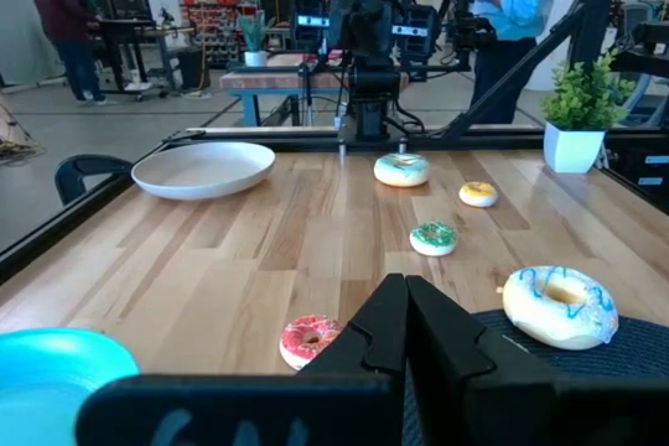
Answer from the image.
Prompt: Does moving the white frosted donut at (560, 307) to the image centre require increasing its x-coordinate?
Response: no

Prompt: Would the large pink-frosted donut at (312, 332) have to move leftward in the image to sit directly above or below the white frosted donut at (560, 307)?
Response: no

